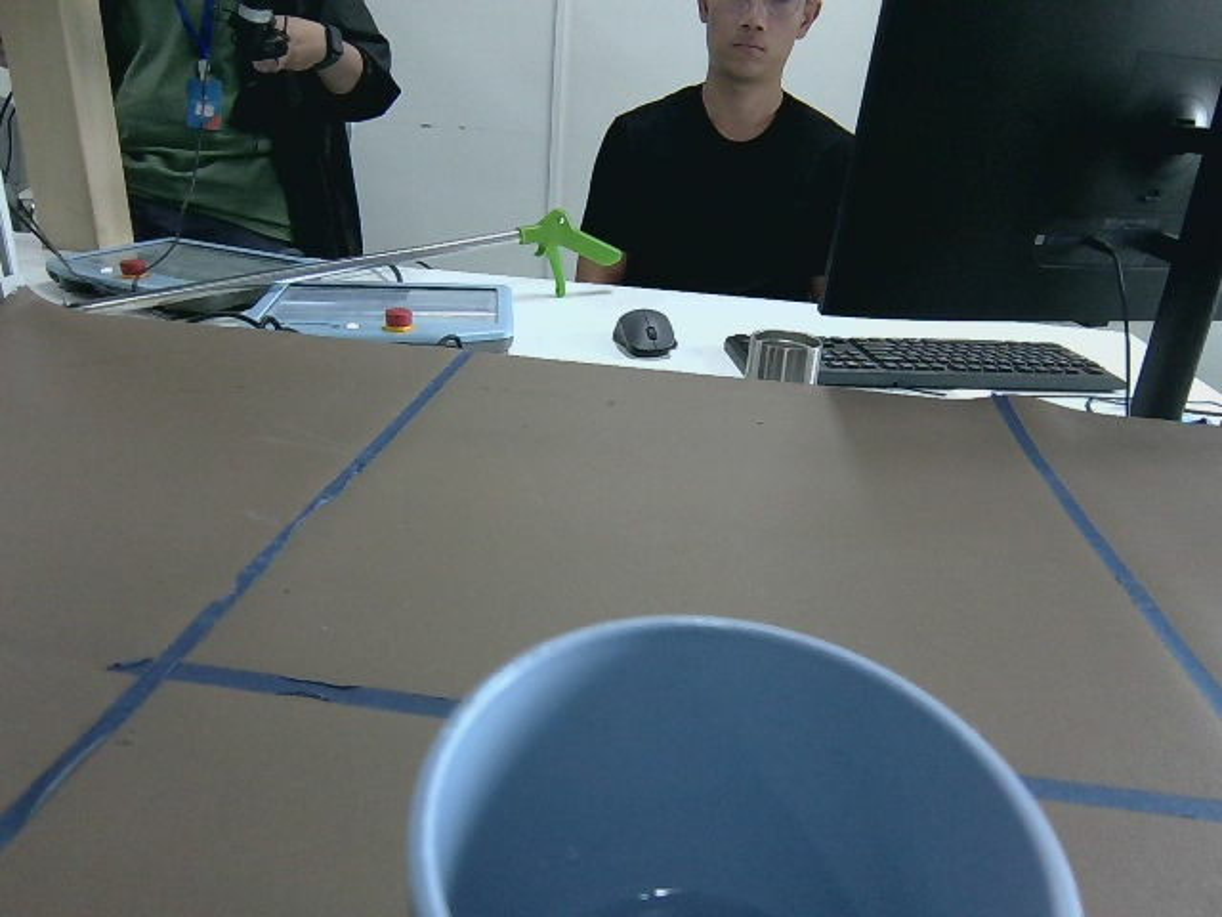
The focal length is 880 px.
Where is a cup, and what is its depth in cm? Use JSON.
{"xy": [778, 354], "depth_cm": 69.9}
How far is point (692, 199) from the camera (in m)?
1.476
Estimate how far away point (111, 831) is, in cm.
25.4
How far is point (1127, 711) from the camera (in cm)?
33.5
